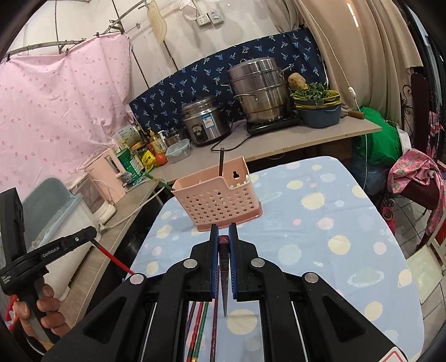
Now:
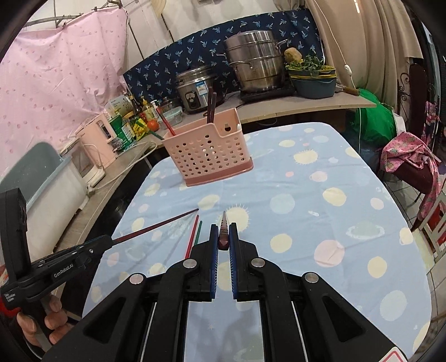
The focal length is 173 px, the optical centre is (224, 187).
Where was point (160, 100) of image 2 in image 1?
[167, 130]
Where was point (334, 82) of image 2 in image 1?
[339, 108]
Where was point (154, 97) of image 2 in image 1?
[161, 127]
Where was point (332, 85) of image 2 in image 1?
[337, 112]
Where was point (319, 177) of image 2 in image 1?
[325, 225]
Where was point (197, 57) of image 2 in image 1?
[201, 86]
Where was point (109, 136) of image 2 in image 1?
[118, 171]
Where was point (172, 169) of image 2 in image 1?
[183, 211]
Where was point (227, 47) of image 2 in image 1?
[231, 78]
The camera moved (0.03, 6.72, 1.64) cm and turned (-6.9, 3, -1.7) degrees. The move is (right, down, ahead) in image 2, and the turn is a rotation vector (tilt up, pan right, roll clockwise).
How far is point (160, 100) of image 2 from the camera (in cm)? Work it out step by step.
Match in image 1: (167, 130)
Lens distortion: too large to triangulate
Depth ≈ 117.1 cm
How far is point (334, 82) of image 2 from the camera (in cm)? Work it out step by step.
Match in image 1: (339, 108)
Lens distortion: too large to triangulate
Depth ≈ 54.9 cm
